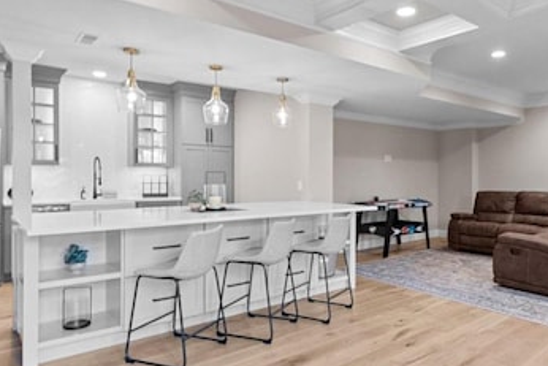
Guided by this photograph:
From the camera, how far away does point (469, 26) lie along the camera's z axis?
3.60m

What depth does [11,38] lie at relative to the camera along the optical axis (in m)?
3.66

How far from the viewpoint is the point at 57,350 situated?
313cm

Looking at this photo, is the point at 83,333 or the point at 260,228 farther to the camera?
the point at 260,228

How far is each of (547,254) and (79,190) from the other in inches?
218

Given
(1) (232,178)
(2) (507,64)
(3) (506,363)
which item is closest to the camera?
(3) (506,363)

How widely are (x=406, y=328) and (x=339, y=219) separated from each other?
1.08 metres

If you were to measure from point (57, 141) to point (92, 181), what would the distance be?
642mm

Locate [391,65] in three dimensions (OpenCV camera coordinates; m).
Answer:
(1.24, -1.21, 4.27)

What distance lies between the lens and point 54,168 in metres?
5.81

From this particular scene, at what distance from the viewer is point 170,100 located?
6.29 m

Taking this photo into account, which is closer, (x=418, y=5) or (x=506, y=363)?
(x=506, y=363)

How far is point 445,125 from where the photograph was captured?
8288mm

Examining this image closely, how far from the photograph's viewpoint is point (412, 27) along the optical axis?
4059 mm

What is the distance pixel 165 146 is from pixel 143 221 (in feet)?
10.2

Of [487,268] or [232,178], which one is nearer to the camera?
[487,268]

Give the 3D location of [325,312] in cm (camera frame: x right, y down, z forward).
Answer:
(50, 118, 386)

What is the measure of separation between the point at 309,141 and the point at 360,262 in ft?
6.23

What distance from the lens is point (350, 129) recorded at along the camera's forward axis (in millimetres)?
7332

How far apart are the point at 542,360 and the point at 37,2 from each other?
3.98m

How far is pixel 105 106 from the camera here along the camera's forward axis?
6077mm

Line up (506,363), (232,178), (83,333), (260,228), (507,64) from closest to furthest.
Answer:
(506,363) → (83,333) → (260,228) → (507,64) → (232,178)

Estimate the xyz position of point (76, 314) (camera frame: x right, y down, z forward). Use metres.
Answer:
(-1.42, 0.98, 3.46)
